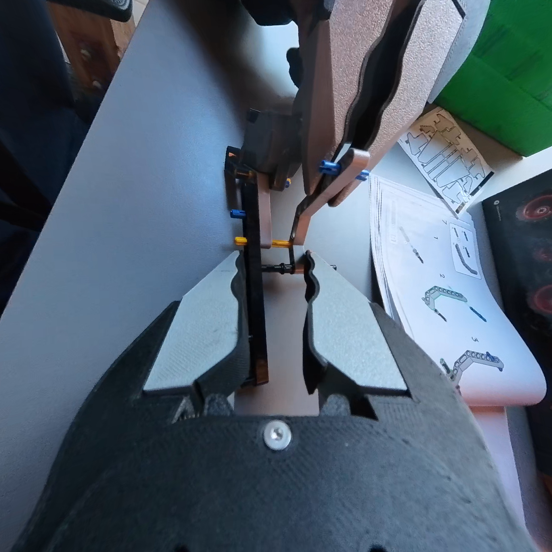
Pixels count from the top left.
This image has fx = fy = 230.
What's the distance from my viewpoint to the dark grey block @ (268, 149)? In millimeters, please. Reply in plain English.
From where the picture was taken, the dark grey block @ (268, 149) is about 130 millimeters away.
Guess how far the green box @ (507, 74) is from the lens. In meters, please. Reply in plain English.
In this image, the depth of the green box @ (507, 74) is roughly 0.235 meters.
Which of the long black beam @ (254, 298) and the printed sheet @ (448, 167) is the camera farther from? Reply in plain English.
Between the long black beam @ (254, 298) and the printed sheet @ (448, 167), the greater distance from the camera belongs to the printed sheet.
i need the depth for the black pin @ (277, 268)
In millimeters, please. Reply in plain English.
Seen from the camera, the black pin @ (277, 268) lies at a depth of 143 millimeters.
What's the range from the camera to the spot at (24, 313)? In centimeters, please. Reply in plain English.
From the viewpoint of this photo, the spot at (24, 313) is 11.2 centimeters away.
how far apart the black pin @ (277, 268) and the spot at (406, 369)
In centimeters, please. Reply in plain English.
As the crow flies, the black pin @ (277, 268) to the spot at (406, 369) is 8.9 centimeters.
